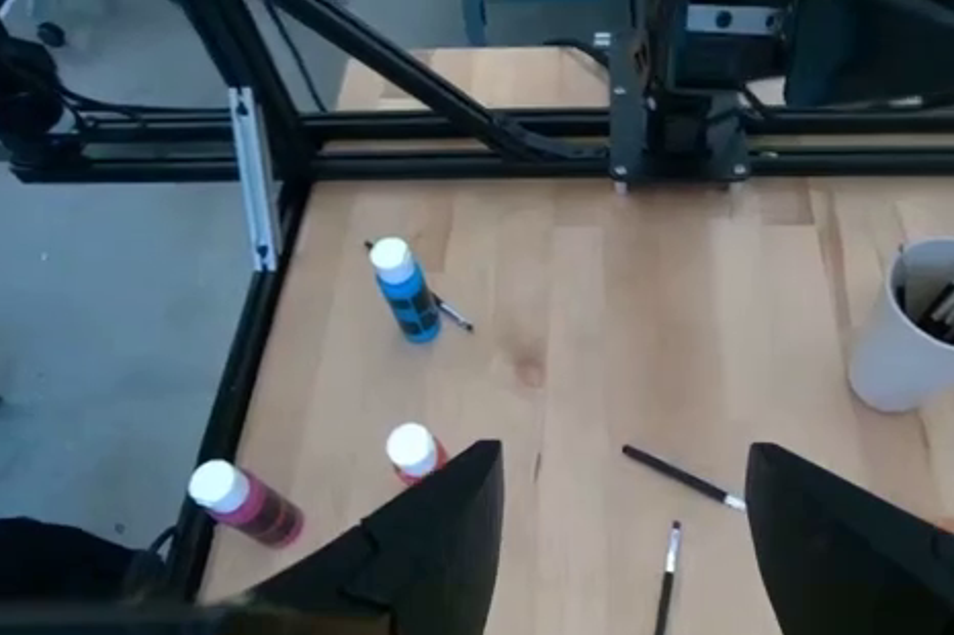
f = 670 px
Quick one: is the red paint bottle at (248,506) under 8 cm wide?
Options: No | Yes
Yes
